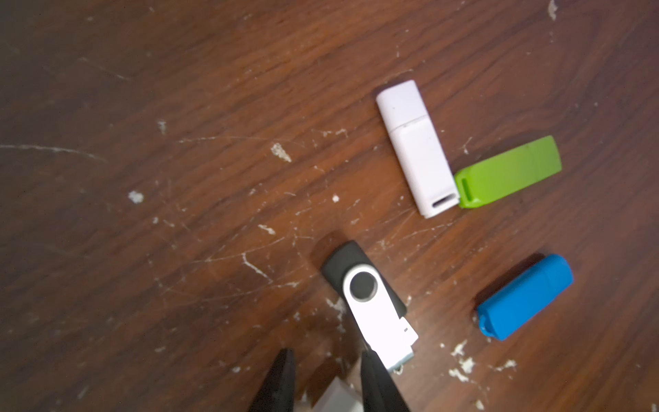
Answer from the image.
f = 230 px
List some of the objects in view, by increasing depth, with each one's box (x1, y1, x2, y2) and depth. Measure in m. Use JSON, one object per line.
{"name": "white USB drive", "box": [376, 80, 460, 218], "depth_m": 0.103}
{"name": "green USB drive", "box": [454, 136, 562, 208], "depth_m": 0.109}
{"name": "blue USB drive", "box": [477, 254, 574, 340], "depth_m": 0.111}

